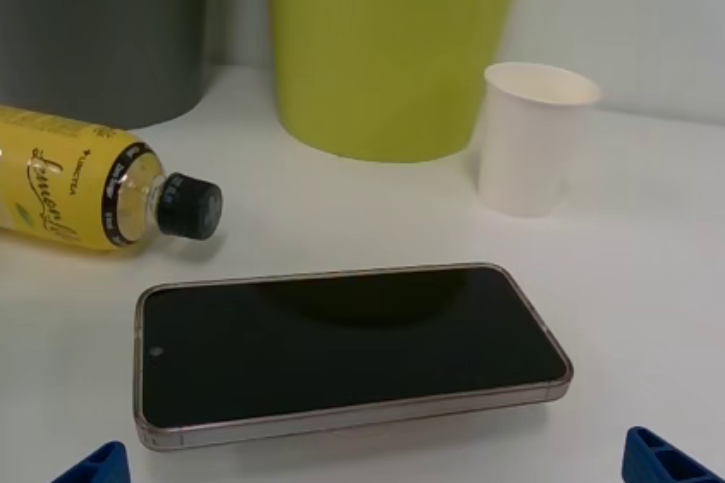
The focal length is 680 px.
If someone looked at this image through the back of the sheet, on which side of the yellow-labelled plastic bottle near (95,186) would they see the black phone near (208,363), right or left? left
Discarding the one that sits lower in the picture, which of the small white paper cup near (530,126) or the black phone near (208,363) is kept? the small white paper cup
If you read the photo like a line of Hebrew text, does the black phone near (208,363) come before or after the middle? after
If the yellow-labelled plastic bottle near (95,186) were in the middle of the frame, which direction, right or left, would the camera turn to put the small white paper cup near (530,126) there instead? right
If a depth map placed the small white paper cup near (530,126) at the distance where the black phone near (208,363) really is, would the mapped distance for the small white paper cup near (530,126) be too low or too high? too low
If a photographer sorted just the small white paper cup near (530,126) and the black phone near (208,363) into near and far layers, would the small white paper cup near (530,126) go in the foreground or the background? the background
